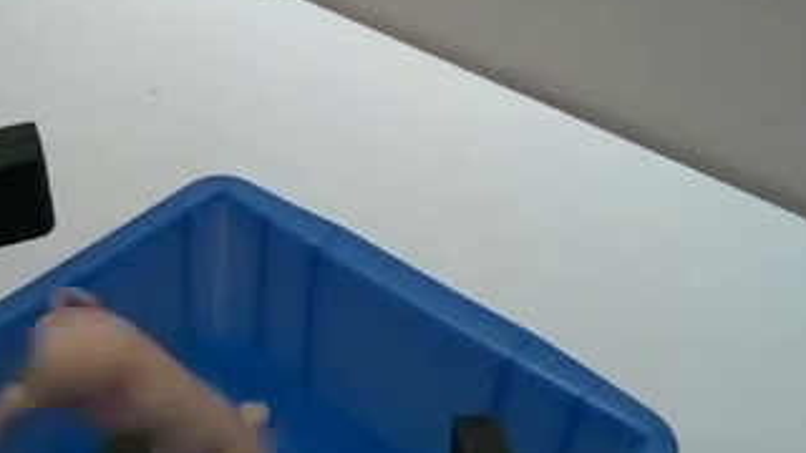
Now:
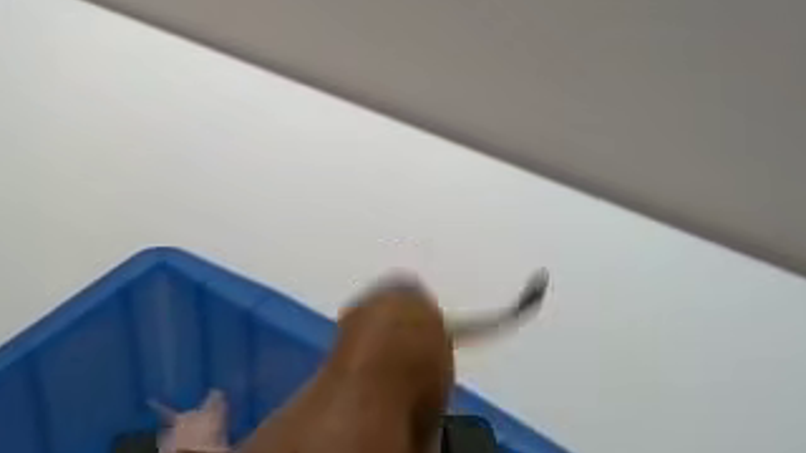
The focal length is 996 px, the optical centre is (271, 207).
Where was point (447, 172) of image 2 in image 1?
[507, 120]
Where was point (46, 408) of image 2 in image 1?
hidden
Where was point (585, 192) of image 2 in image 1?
[650, 148]
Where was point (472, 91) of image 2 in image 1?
[537, 37]
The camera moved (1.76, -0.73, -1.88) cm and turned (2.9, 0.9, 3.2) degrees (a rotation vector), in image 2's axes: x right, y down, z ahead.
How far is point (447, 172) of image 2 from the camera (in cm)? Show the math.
Same point in image 1: (507, 120)
Lens distortion: small
Without the rotation = (507, 120) rotated by (-2.9, -0.9, -3.2) degrees = (486, 158)
Parallax in x = 486 - 447 = 39 px
Pixels from centre = 486 - 271 = 215 px
Depth = (focal length * move right - pixels from centre * move ahead) / parallax = (996 * 1.76 - 215 * (-1.88)) / 39 = (1752.96 - (-404.2)) / 39 = 2157.16 / 39 = 55.3 cm
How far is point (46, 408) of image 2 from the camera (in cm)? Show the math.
Same point in image 1: hidden, so can't triangulate
Depth: about 34.4 cm
